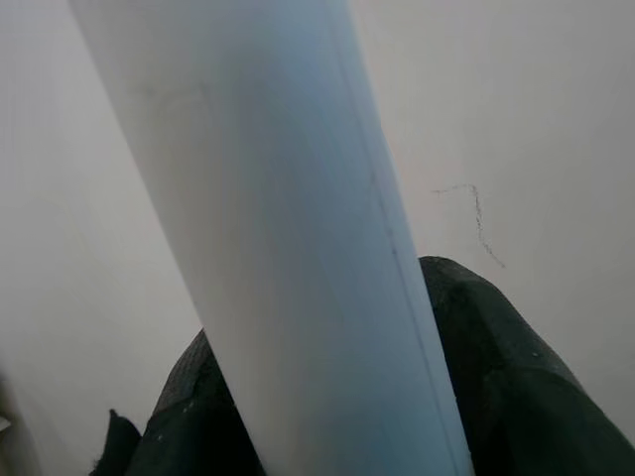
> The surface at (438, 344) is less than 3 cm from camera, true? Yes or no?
no
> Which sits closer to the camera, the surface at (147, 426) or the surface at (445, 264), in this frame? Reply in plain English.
The surface at (147, 426) is closer.
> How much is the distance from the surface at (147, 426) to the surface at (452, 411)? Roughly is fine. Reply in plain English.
Around 5 cm.
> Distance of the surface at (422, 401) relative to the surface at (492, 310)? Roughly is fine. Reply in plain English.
Approximately 2 cm.
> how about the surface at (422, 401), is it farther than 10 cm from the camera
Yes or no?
no
